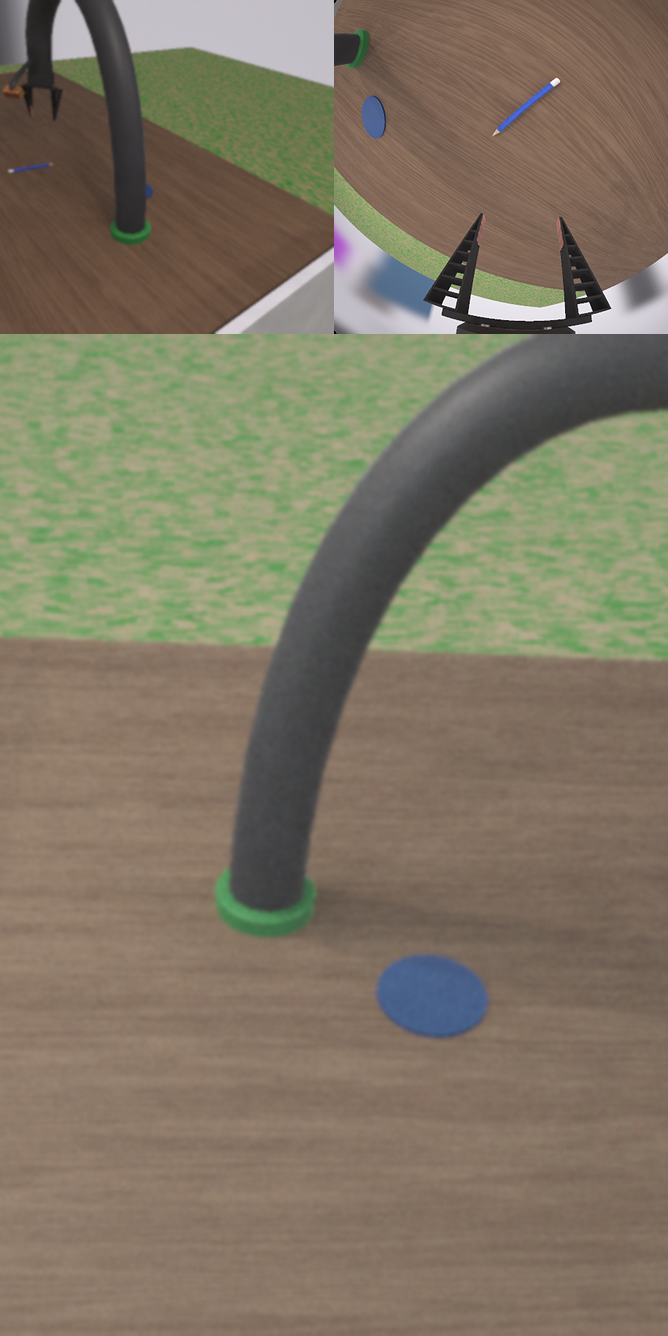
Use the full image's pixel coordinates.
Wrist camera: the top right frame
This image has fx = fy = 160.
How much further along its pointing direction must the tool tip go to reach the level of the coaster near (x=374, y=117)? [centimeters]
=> about 12.7 cm
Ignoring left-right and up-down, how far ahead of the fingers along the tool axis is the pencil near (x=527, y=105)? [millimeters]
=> about 122 mm
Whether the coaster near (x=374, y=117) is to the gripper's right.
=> nope
